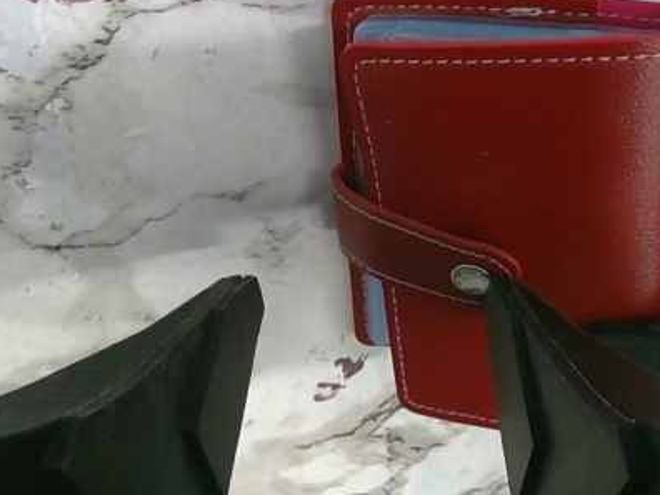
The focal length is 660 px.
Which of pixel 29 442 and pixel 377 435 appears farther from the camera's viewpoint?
pixel 377 435

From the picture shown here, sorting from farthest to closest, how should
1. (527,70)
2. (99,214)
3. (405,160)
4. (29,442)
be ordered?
(99,214) > (405,160) > (527,70) > (29,442)

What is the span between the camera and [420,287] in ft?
0.501

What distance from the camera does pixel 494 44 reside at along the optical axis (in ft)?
0.385

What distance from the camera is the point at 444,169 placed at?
0.135 m

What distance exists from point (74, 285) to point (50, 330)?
0.048 ft

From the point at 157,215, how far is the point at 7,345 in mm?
51

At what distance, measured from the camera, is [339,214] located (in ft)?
0.526

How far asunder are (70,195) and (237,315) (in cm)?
4.9

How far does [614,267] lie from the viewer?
13.4cm

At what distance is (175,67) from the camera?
14.5 cm

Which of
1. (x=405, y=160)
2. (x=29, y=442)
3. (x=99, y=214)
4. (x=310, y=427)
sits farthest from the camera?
(x=310, y=427)

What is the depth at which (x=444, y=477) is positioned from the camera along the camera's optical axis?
0.253 meters

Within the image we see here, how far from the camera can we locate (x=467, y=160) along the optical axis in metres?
0.132

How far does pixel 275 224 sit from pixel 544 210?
7.1 cm

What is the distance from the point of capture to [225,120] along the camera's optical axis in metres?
0.154

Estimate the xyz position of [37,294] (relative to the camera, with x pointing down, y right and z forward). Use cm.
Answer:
(1.1, -7.0, 16.7)

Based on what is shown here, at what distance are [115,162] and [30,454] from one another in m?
0.097

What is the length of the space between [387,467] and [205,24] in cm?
16.8

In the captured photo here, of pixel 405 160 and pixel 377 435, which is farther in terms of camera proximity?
pixel 377 435

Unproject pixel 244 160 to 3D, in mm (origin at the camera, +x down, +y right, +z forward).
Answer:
(-21, -20, 161)

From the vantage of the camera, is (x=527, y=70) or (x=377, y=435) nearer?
(x=527, y=70)

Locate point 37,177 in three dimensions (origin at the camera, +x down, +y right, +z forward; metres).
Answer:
(-0.016, -0.064, 0.151)
